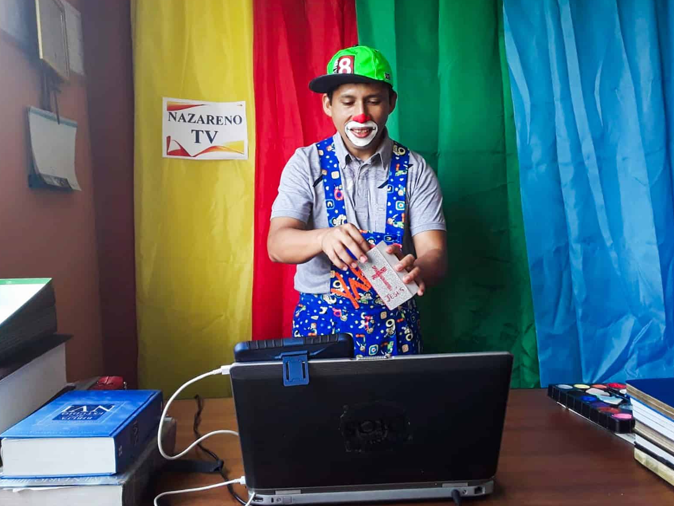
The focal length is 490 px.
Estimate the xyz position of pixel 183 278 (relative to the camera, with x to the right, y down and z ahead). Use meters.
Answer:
(-0.53, 0.09, 1.68)

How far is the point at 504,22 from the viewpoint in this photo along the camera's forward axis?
1.66m

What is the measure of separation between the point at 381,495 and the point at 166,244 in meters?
1.24

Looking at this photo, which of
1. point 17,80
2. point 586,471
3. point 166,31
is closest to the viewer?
point 586,471

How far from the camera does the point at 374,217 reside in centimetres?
139

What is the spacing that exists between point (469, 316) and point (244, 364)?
1.24 meters

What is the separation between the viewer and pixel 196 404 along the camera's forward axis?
1.05m

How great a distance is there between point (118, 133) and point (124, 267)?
0.47 meters

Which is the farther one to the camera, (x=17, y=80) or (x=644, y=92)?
(x=644, y=92)

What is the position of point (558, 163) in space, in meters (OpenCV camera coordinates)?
(0.75, -0.30, 1.68)

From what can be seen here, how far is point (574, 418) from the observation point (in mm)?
965

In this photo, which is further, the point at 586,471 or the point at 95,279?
the point at 95,279

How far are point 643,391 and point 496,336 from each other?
94 centimetres

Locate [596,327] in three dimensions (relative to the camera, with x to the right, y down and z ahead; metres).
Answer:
(0.90, 0.26, 1.70)

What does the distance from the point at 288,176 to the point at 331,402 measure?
86cm

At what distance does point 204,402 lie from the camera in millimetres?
1074

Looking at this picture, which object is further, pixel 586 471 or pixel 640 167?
pixel 640 167

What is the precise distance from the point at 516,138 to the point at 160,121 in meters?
1.21

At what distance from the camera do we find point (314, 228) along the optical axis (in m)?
1.41

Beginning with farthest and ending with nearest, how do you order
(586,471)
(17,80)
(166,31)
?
(166,31)
(17,80)
(586,471)

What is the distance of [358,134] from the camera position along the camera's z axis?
1.30m

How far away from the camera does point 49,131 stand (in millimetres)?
1371

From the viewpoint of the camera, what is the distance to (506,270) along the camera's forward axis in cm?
171
